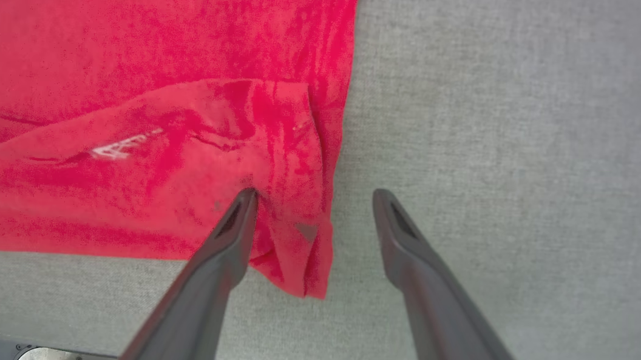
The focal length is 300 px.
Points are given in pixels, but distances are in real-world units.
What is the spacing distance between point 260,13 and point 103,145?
0.079 meters

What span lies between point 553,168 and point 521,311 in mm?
70

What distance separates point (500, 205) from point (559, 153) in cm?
3.5

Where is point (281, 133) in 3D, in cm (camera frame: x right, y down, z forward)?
(-1.4, -1.7, 11.0)

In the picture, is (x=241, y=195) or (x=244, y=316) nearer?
(x=241, y=195)

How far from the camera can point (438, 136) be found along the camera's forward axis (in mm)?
128

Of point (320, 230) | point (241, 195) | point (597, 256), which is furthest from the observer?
point (597, 256)

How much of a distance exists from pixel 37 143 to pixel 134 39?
5.5 centimetres

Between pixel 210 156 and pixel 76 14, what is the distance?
0.264 feet

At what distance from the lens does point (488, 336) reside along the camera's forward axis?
62 mm

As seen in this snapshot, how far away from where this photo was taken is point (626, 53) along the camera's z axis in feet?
0.429

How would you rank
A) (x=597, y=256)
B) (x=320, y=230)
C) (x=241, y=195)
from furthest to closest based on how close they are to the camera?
(x=597, y=256), (x=320, y=230), (x=241, y=195)

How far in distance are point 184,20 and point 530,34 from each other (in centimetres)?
14.4

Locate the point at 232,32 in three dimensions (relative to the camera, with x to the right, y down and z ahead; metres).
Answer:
(-0.035, -0.059, 0.116)

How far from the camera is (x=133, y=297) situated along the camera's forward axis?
13.5cm

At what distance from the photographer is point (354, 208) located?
13.1 cm

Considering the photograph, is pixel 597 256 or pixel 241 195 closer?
pixel 241 195

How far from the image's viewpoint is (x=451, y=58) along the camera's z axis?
12.5cm

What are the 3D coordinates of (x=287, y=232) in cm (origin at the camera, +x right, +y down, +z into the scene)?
(-1.3, 2.0, 11.7)

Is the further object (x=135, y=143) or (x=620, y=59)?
(x=620, y=59)

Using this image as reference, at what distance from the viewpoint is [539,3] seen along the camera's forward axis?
0.413 feet

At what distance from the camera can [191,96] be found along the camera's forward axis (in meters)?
0.107

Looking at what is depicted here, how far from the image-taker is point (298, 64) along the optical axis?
0.386 ft
